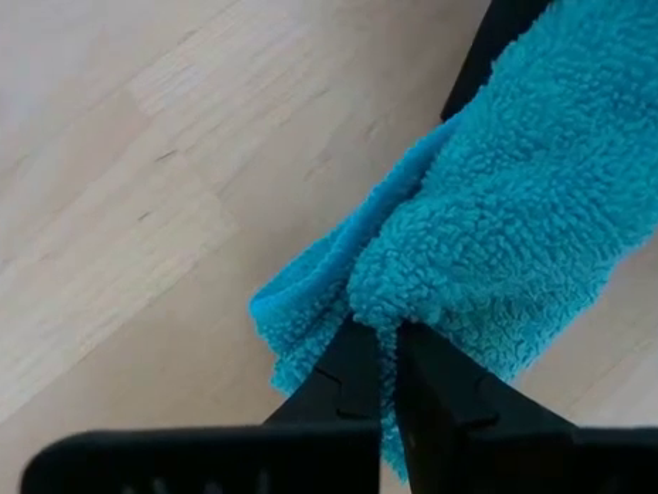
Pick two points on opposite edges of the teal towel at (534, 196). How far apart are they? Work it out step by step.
Physical span: about 4.8 cm
Edges: (456, 116), (610, 273)
Span in pixels = sqrt((610 - 456)^2 + (273 - 116)^2) = 220 px
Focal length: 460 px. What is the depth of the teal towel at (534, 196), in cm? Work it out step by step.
Depth = focal length * physical span / span in pixels = 460 * 4.8 / 220 = 10.0 cm
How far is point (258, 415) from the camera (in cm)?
11.2
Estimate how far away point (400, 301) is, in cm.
9.6
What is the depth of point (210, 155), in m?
0.112
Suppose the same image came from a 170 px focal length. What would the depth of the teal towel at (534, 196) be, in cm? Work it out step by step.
Depth = focal length * physical span / span in pixels = 170 * 4.8 / 220 = 3.7 cm
